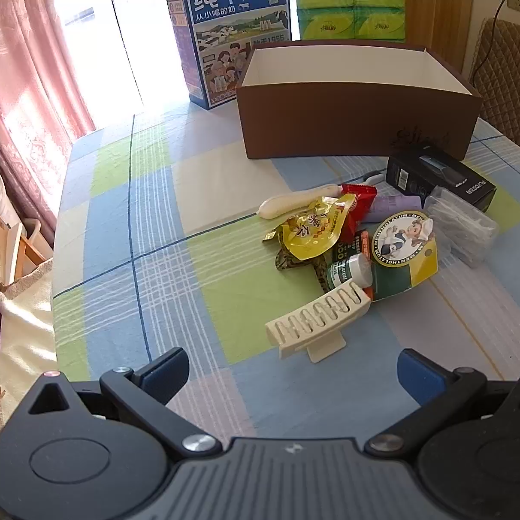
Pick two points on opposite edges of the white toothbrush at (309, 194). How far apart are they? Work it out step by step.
True size ≈ 11.0 cm
Edges: (257, 213), (339, 185)
Size in pixels = √((339 - 257)² + (213 - 185)²) = 87 px
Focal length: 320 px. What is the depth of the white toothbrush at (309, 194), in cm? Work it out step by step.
Distance from the camera = focal length × true size / size in pixels = 320 × 11.0 / 87 = 40.5 cm
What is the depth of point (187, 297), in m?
0.324
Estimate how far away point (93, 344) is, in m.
0.294
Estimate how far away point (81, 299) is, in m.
0.328
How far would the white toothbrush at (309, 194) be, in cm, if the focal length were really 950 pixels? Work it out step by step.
Distance from the camera = focal length × true size / size in pixels = 950 × 11.0 / 87 = 120.1 cm
